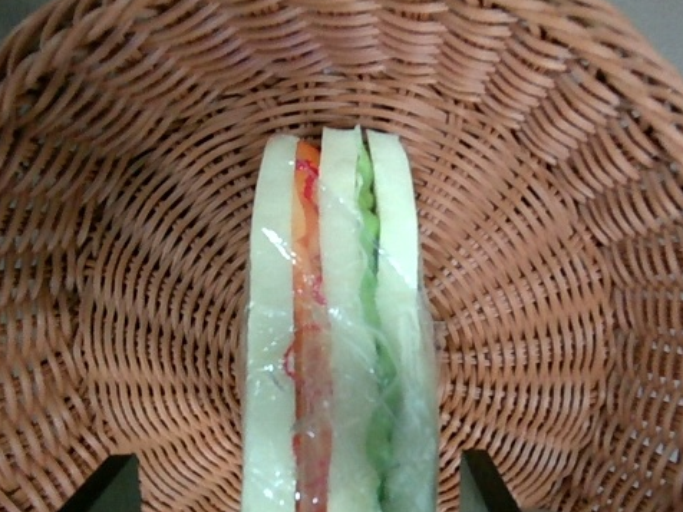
sandwich pixel:
(x=335, y=352)
